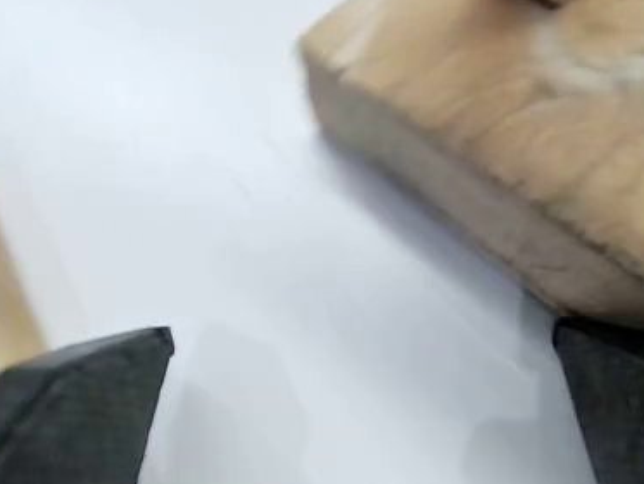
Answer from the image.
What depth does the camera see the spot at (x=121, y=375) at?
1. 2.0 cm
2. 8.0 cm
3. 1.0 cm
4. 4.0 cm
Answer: 2
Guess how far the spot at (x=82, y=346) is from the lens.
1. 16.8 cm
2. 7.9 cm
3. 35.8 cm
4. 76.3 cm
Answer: 2
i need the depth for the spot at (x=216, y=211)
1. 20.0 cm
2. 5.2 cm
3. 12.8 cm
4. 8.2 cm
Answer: 3
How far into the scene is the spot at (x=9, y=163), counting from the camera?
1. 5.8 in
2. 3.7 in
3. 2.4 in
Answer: 1
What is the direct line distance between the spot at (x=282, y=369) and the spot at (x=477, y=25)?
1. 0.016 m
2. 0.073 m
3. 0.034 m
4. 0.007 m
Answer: 2
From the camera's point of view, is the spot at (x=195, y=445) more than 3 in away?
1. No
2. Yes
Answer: 2
